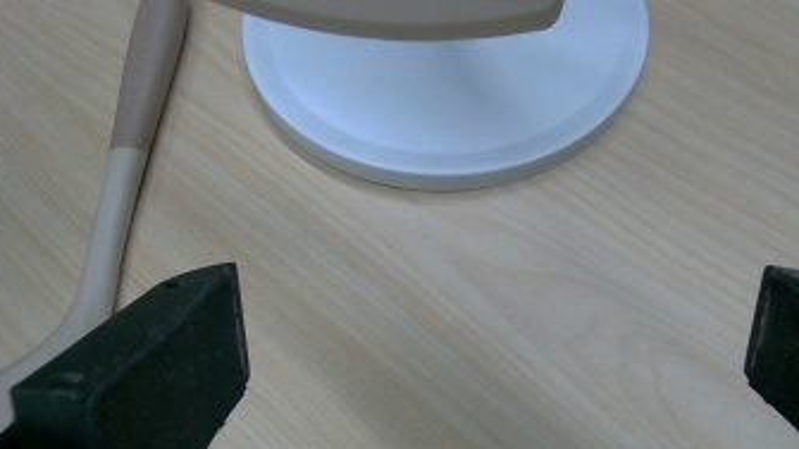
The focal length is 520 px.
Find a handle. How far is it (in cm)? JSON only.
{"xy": [160, 17], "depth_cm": 26.2}
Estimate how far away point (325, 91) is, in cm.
24.7
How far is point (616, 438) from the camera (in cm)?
18.9
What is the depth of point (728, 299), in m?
0.212
